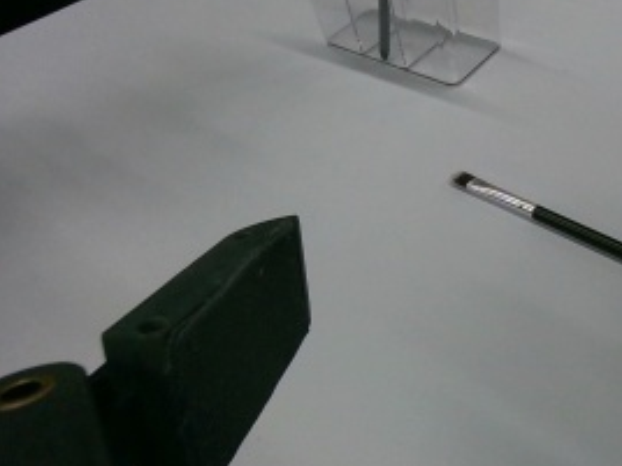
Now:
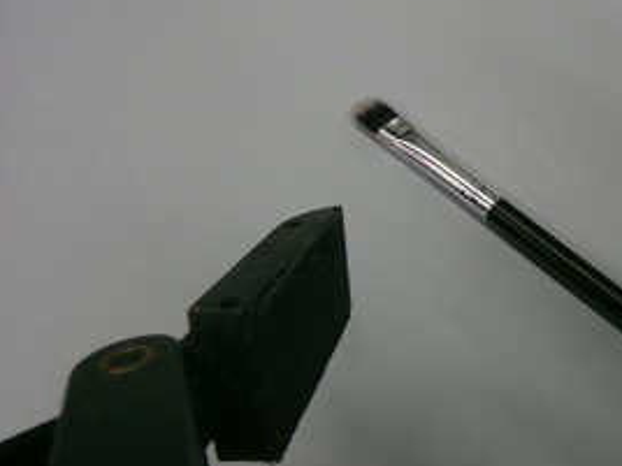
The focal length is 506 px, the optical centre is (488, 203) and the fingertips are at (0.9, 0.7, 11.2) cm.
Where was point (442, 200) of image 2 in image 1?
[502, 213]
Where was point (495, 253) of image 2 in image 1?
[539, 237]
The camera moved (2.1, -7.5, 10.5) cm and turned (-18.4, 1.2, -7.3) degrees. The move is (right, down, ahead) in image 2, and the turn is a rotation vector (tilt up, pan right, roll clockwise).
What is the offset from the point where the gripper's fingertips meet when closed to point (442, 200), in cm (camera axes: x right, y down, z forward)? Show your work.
In image 1: (502, 213)
Lens distortion: small
Corrected for the turn = (502, 213) rotated by (18.4, -1.2, 7.3) degrees = (501, 47)
Parallax in y = 47 − 200 = -153 px
Pixels from centre = 47 − 203 = -156 px
Depth = (focal length × move down − pixels from centre × move ahead) ÷ parallax = (506 × (-7.5) − (-156) × 10.5) ÷ (-153) = (-3795 − (-1638)) ÷ (-153) = -2157 ÷ (-153) = 14.1 cm
Right of the camera = (x − centre x) × depth ÷ focal length = (442 − 488) × 14.1 ÷ 506 = -1.3 cm
Down from the camera = (y − centre y) × depth ÷ focal length = (200 − 203) × 14.1 ÷ 506 = -0.1 cm
Offset = (right, down, depth) − fingertips = (-1.3, -0.1, 14.1) − (0.9, 0.7, 11.2) = (-2.2, -0.8, 2.9) cm
If I closed now, would that point be between the fingertips? no
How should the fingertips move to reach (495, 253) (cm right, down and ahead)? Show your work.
In image 1: (539, 237)
Lens distortion: small
Corrected for the turn = (539, 237) rotated by (18.4, -1.2, 7.3) degrees = (535, 78)
Parallax in y = 78 − 253 = -175 px
Pixels from centre = 78 − 203 = -125 px
Depth = (focal length × move down − pixels from centre × move ahead) ÷ parallax = (506 × (-7.5) − (-125) × 10.5) ÷ (-175) = (-3795 − (-1312.5)) ÷ (-175) = -2482.5 ÷ (-175) = 14.2 cm
Right of the camera = (x − centre x) × depth ÷ focal length = (495 − 488) × 14.2 ÷ 506 = 0.2 cm
Down from the camera = (y − centre y) × depth ÷ focal length = (253 − 203) × 14.2 ÷ 506 = 1.4 cm
Offset = (right, down, depth) − fingertips = (0.2, 1.4, 14.2) − (0.9, 0.7, 11.2) = (-0.7, 0.7, 3.0) cm
If I closed now, would that point be between the fingertips? no
